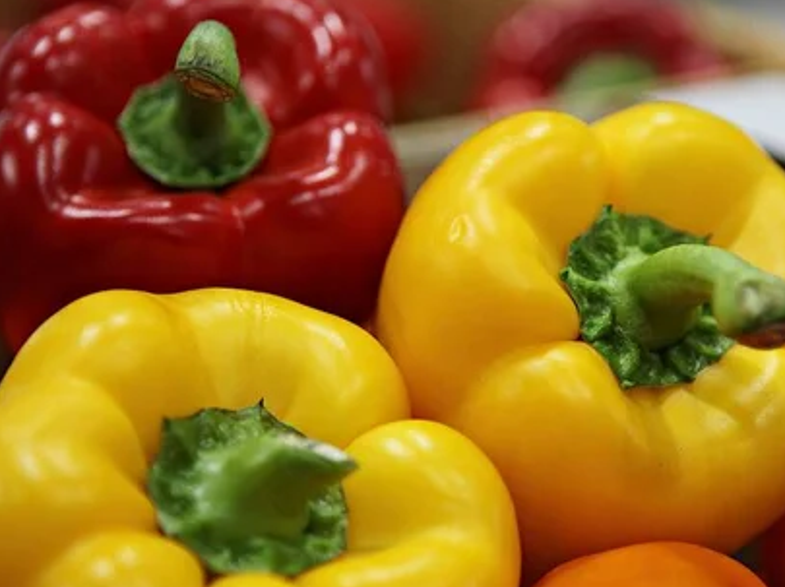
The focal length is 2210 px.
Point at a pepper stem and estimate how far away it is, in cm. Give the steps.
Position in the image: (251, 491)
Edges: (157, 458), (345, 527)
Size in the image = √((345 − 157)² + (527 − 458)²) = 200 px
Actual size ≈ 3.2 cm
Distance = focal length × actual size / size in the image = 2210 × 3.2 / 200 = 35.4 cm
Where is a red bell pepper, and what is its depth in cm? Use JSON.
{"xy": [188, 155], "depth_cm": 42.1}
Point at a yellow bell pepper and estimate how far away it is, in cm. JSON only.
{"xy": [621, 324], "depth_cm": 39.7}
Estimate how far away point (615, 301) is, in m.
0.400
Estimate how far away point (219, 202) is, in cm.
41.1
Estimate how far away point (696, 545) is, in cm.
39.1
